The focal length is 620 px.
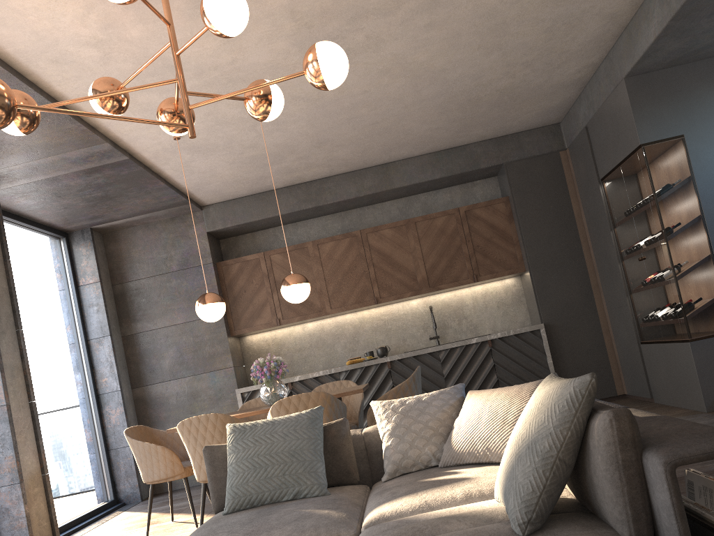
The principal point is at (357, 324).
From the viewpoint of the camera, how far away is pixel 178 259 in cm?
696

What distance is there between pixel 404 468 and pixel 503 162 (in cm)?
471

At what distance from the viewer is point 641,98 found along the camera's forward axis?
4976mm

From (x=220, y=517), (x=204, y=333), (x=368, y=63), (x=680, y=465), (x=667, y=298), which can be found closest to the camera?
(x=680, y=465)

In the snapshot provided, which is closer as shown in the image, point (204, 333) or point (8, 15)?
point (8, 15)

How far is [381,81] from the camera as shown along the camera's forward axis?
480cm

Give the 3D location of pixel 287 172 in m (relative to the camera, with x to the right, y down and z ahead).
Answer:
(-0.73, -1.59, 6.44)

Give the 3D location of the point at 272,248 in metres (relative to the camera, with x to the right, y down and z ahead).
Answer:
(-1.01, -0.91, 7.39)

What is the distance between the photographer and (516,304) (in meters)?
7.14

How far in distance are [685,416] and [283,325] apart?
4142mm

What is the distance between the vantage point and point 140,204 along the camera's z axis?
20.7ft

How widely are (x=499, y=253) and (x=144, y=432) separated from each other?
414 cm

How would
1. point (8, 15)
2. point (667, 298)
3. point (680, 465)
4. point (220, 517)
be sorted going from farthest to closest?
1. point (667, 298)
2. point (8, 15)
3. point (220, 517)
4. point (680, 465)

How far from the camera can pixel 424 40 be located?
14.1 ft

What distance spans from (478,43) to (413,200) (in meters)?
2.84

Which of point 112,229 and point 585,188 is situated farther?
point 112,229

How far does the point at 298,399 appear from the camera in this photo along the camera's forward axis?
13.1 feet

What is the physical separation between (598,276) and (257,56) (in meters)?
4.25

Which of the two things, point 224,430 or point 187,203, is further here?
point 187,203

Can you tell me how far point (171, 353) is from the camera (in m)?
6.92

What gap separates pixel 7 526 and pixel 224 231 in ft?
12.3

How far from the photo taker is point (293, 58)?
417 cm

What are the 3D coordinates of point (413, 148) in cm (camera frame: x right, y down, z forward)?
(60, -187, 654)
